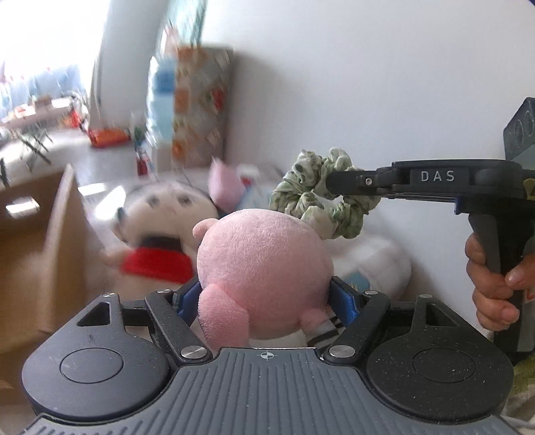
<question>Teleop here, how wide is the round pink plush toy so I can set the jaws?</question>
<answer>About 2.6 inches.</answer>
